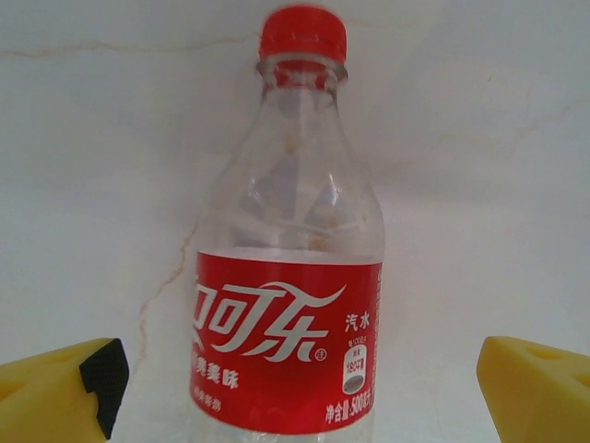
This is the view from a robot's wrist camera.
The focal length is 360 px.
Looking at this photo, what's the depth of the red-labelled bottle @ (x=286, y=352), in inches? Around 3.7 inches.
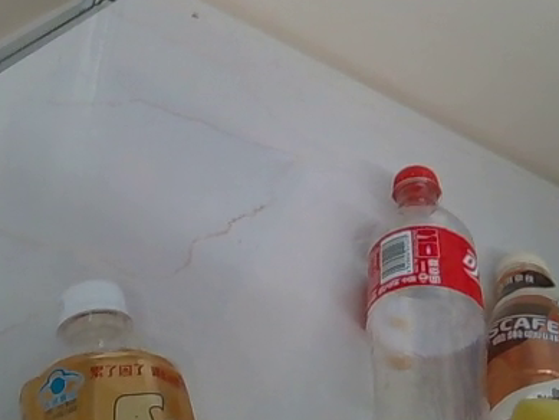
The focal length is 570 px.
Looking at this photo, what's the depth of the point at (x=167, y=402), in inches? Around 7.9 inches.
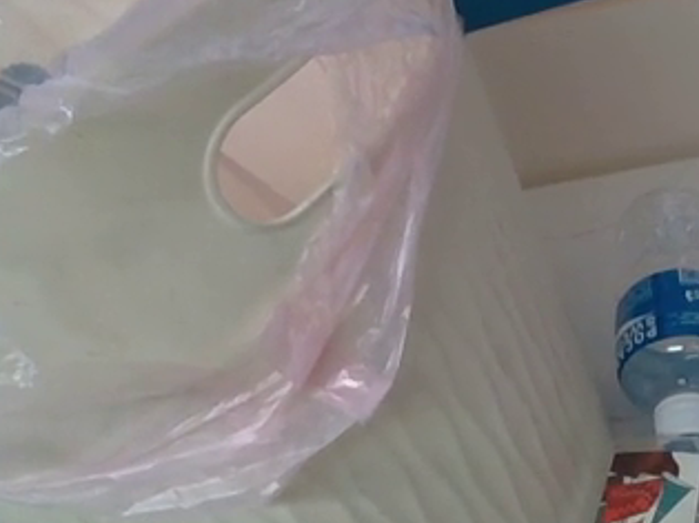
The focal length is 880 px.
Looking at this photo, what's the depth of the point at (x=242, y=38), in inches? Around 7.6 inches.
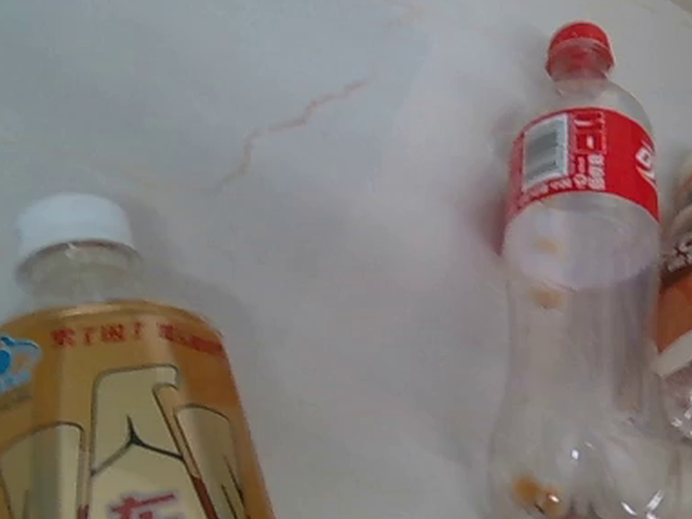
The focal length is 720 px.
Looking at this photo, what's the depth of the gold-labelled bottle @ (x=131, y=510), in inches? Around 5.9 inches.
